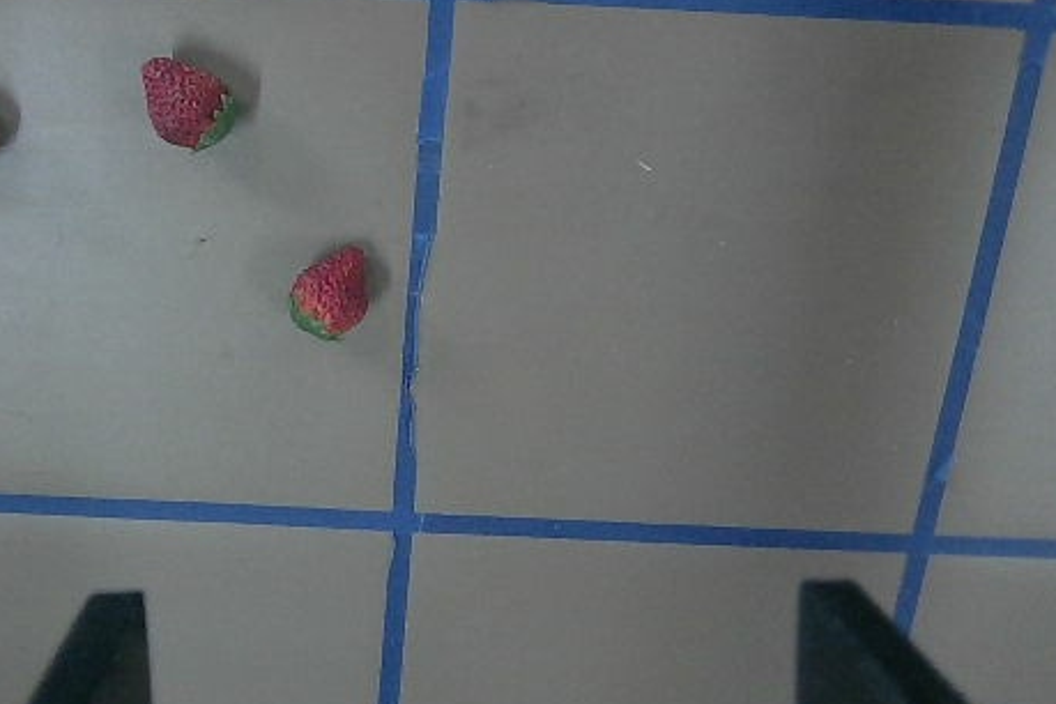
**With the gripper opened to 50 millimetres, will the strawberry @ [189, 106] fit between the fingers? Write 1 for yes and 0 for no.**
1

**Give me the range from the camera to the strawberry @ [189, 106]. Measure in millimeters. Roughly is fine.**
397 millimetres

